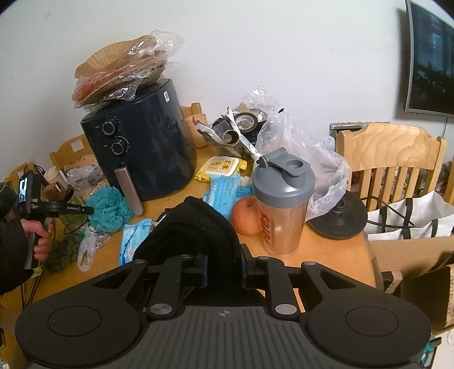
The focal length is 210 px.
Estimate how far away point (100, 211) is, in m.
0.44
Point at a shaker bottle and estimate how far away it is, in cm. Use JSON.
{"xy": [283, 178], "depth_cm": 26.0}
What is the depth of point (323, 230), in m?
0.38
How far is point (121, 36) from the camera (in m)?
0.53
